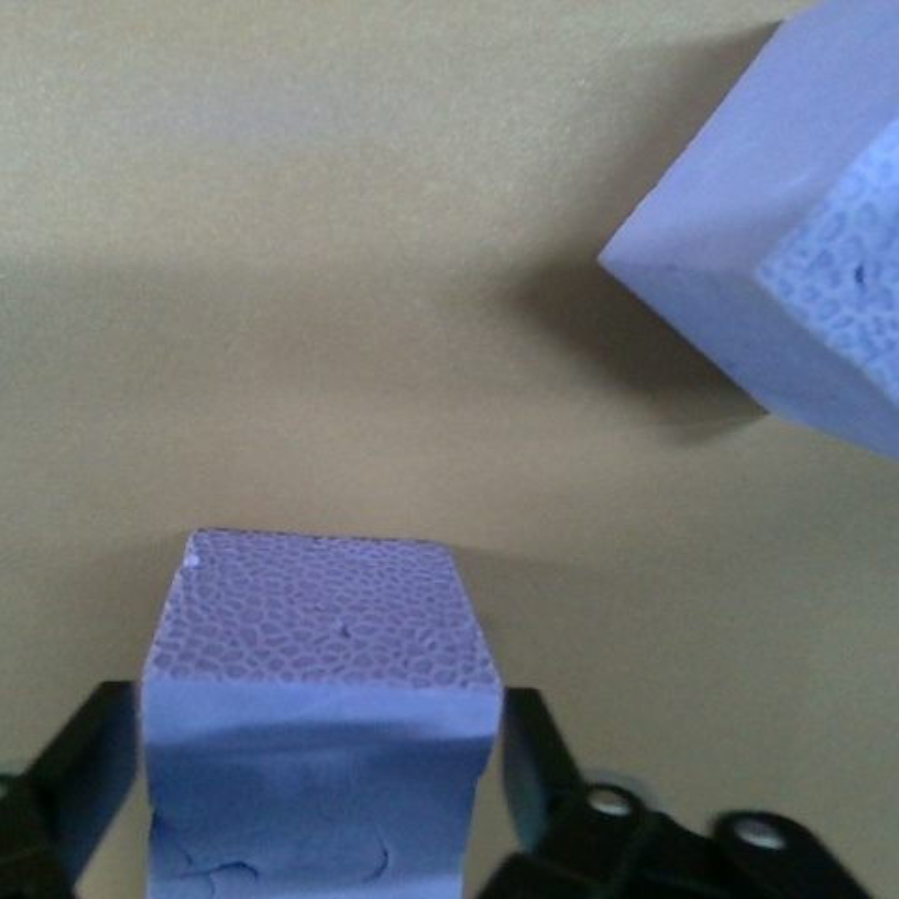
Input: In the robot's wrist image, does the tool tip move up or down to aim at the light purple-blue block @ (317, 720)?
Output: Up.
